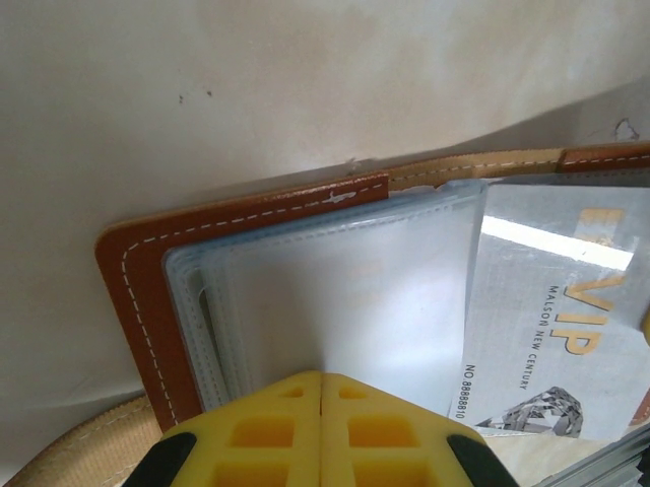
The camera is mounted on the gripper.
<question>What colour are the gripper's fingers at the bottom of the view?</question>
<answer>The gripper's fingers are yellow.</answer>
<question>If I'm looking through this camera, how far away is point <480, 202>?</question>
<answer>Somewhere near 8.8 cm.</answer>
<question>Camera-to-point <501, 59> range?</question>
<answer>8.6 cm.</answer>
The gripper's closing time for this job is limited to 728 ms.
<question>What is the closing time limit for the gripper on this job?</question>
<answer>728 ms</answer>
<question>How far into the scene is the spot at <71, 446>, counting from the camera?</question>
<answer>Estimated at 8.2 cm.</answer>
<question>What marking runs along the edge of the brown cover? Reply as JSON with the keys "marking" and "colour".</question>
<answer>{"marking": "dashed line of stitching", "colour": "white"}</answer>
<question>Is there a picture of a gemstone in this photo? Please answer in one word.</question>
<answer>Yes</answer>
